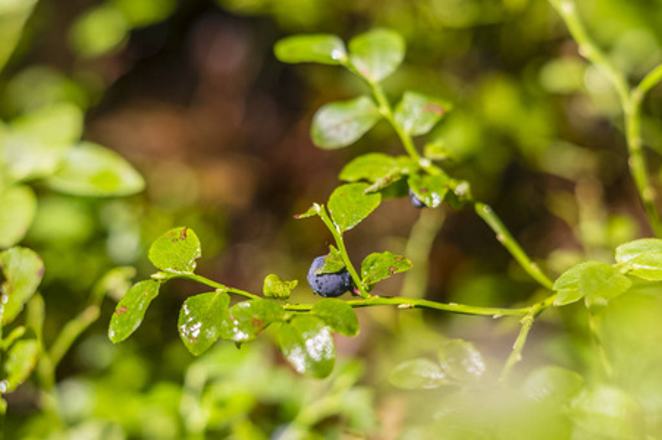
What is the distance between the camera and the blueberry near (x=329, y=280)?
12.4cm

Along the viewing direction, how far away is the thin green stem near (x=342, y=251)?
12.1cm

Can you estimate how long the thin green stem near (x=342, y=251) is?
1.5cm

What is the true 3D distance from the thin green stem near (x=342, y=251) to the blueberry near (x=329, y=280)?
0.6cm

